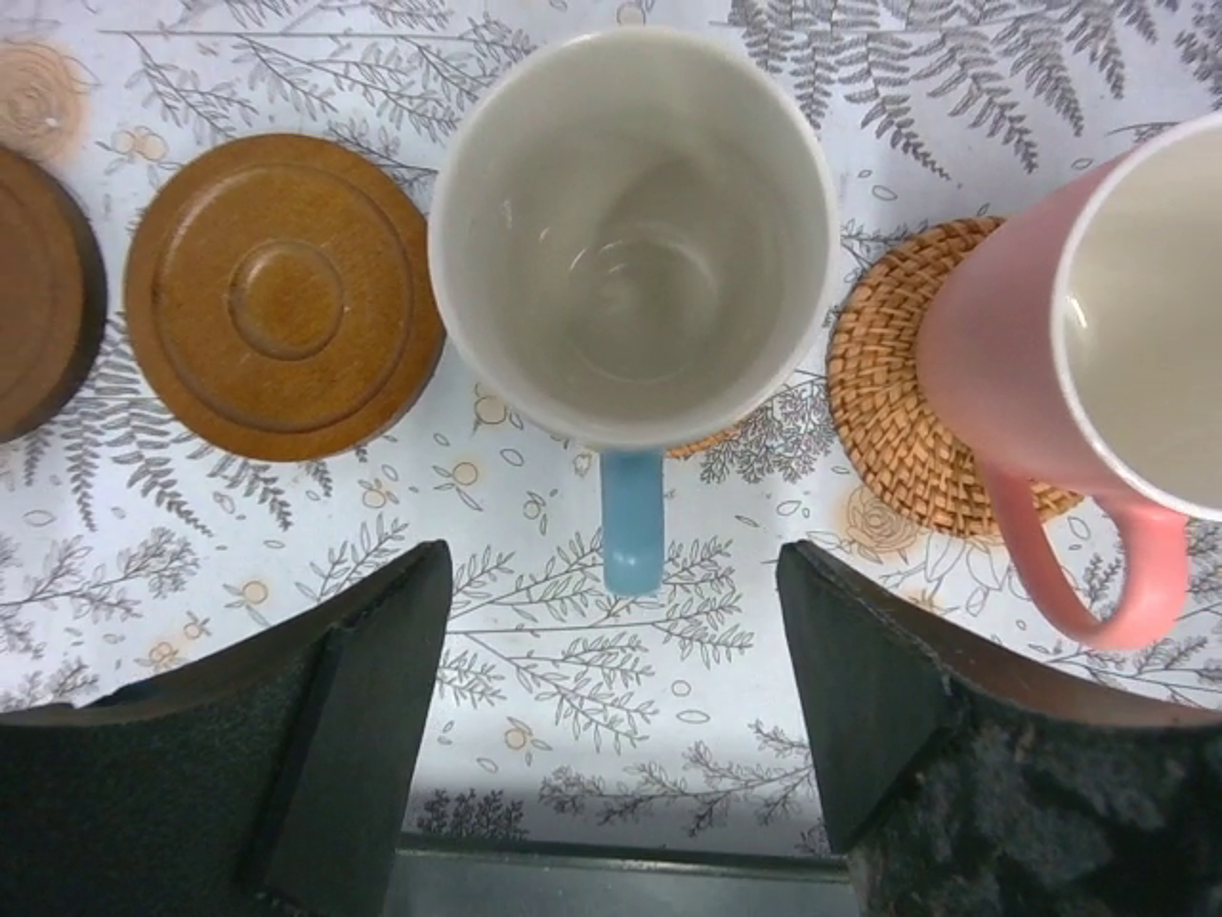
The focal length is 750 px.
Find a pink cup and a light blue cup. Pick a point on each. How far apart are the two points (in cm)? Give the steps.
Pink cup: at (1108, 344), depth ≈ 23.4 cm
Light blue cup: at (631, 230), depth ≈ 24.3 cm
Gap across the image ≈ 15.6 cm
Depth gap = 24.3 - 23.4 = 0.9 cm
Straight-line distance = √(gap across the image² + depth gap²) = √(15.6² + 0.9²) = 15.6 cm
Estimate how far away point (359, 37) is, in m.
0.254
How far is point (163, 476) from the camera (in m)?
0.265
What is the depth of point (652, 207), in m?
0.230
